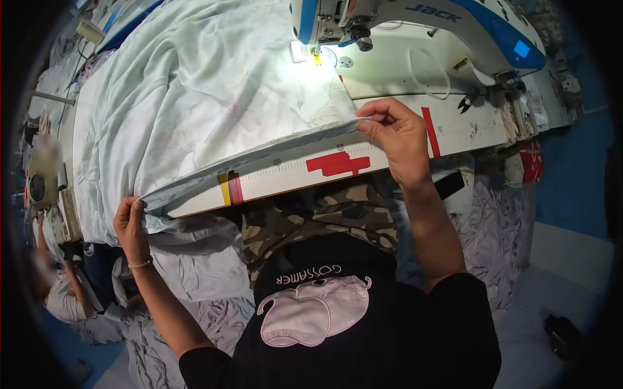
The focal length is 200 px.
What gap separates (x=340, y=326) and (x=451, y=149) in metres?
0.35

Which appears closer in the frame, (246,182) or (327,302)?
(327,302)

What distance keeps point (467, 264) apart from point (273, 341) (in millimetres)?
1409

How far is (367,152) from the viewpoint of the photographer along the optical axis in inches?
11.92

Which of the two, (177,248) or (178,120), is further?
(177,248)

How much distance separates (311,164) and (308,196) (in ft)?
0.80

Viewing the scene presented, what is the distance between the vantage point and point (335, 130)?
23.7cm

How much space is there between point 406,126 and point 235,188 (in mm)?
262

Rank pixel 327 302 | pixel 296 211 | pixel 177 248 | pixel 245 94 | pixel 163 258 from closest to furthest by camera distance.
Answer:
pixel 327 302 → pixel 245 94 → pixel 177 248 → pixel 296 211 → pixel 163 258

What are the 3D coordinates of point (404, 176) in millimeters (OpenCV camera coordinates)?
(109, -19, 228)

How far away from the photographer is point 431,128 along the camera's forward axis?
0.30 metres

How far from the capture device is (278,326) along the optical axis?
199 millimetres

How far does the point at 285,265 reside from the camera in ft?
1.18

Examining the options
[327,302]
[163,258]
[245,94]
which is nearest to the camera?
[327,302]

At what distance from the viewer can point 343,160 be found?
30.2 cm

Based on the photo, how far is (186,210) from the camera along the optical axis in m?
0.29

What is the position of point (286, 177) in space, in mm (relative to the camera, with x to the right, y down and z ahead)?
(-46, -23, 299)

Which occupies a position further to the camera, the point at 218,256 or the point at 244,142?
the point at 218,256

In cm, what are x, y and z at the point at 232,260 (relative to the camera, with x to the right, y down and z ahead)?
(-28.8, 23.2, 61.5)

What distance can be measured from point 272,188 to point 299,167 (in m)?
0.05

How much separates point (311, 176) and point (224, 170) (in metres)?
0.13

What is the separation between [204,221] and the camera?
14.34 inches

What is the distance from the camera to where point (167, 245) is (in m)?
0.32
